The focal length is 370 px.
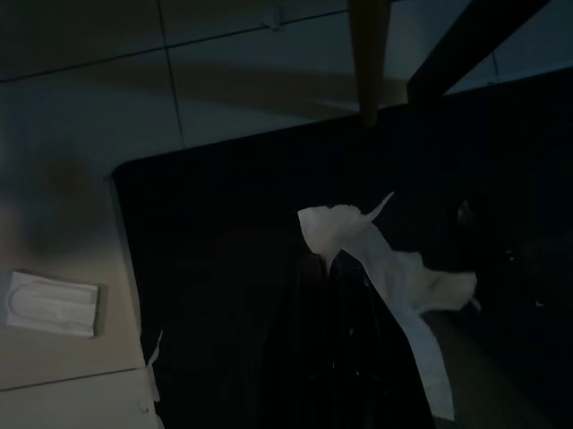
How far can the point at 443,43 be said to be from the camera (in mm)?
481

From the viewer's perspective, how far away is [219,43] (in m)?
0.67

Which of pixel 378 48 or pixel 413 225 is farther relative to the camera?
pixel 413 225

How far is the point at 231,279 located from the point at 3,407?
480 mm

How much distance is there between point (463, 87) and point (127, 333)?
2.494ft

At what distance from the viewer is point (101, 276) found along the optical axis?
25.94 inches

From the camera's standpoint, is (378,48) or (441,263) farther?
(441,263)

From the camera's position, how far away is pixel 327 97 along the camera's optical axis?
658 millimetres

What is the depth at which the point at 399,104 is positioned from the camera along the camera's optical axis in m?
0.66

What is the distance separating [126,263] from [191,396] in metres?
0.27

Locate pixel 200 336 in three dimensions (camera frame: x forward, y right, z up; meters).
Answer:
(0.650, -0.161, -0.221)

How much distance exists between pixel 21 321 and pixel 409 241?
0.72 m

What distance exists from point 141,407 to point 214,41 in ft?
2.25

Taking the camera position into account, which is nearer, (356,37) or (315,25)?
(356,37)

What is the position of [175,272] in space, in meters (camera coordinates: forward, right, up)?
(0.656, -0.208, -0.106)

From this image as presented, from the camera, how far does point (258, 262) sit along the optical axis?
2.144ft

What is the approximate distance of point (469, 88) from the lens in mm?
658

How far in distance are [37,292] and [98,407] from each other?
9.35 inches

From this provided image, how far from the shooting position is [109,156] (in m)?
0.67

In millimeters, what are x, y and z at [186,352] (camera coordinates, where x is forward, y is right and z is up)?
(650, -187, -251)

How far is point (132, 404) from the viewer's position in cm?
65.4
